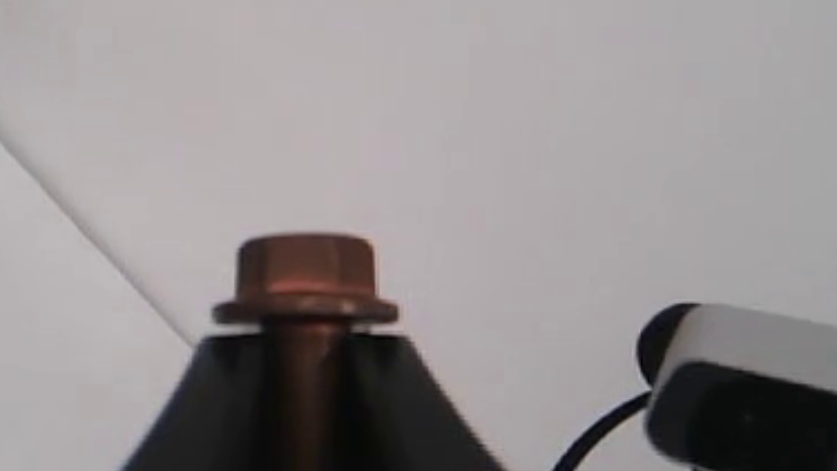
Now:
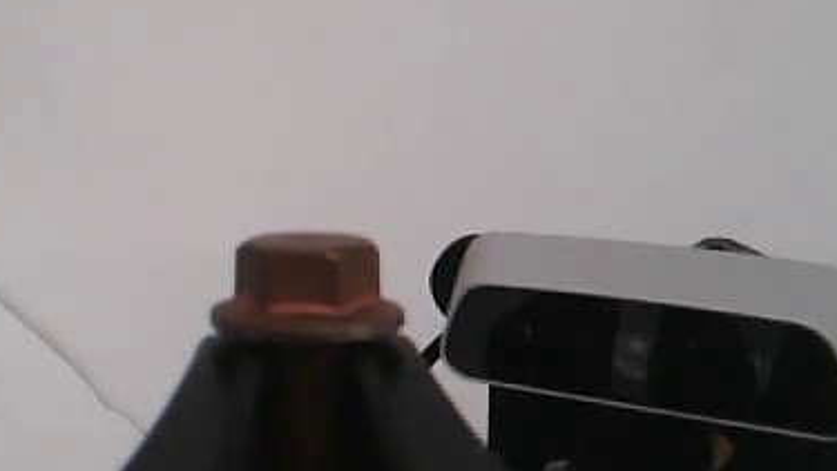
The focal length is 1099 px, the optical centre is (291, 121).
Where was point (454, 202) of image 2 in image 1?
[601, 230]
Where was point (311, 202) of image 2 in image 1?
[451, 217]
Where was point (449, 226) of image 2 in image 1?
[594, 255]
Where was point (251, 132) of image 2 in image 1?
[395, 142]
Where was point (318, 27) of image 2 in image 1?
[473, 42]
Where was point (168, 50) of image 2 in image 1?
[319, 53]
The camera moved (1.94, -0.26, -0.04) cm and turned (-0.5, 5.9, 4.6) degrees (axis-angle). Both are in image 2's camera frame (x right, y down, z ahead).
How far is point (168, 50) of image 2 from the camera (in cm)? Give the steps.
Same point in image 1: (319, 53)
Lens distortion: small
Without the rotation = (319, 53) rotated by (0.5, -5.9, -4.6) degrees = (200, 46)
Shift in x = 200 - 168 = 32 px
Pixels from centre = 200 - 291 = -91 px
Depth = (focal length × move right - pixels from centre × move ahead) / shift = (1099 × 1.94 - (-91) × (-0.04)) / 32 = (2132.06 - 3.64) / 32 = 2128.42 / 32 = 66.5 cm
